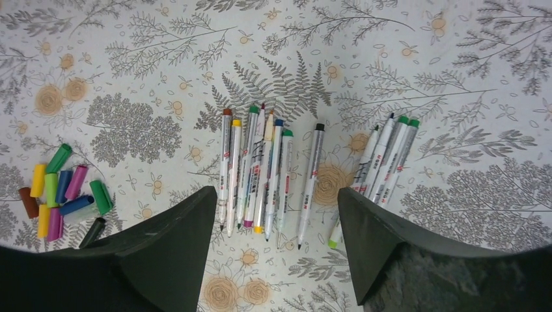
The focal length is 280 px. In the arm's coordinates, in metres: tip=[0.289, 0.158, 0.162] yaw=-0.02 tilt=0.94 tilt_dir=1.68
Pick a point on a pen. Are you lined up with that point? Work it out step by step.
Pen: at (319, 130)
Spot straight below the gripper: (302, 183)
Offset right in the picture ≈ 0.018 m
Offset up in the picture ≈ 0.056 m
Picture right, in the arm's axes = (cos(yaw), sin(yaw)) = (cos(-0.02), sin(-0.02)) = (1.000, -0.020)
Picture up, in the arm's axes = (-sin(yaw), cos(yaw)) = (0.020, 1.000)
Move = offset right · picture right + offset up · picture up = 0.018 · (1.000, -0.020) + 0.056 · (0.020, 1.000) = (0.019, 0.056) m
Goal = tip + move = (0.289, 0.158) + (0.019, 0.056) = (0.308, 0.214) m
Distance to move = √(0.019² + 0.056²) = 0.059 m
Lined up (within 0.02 m)? 0.059 ≥ 0.02, so no
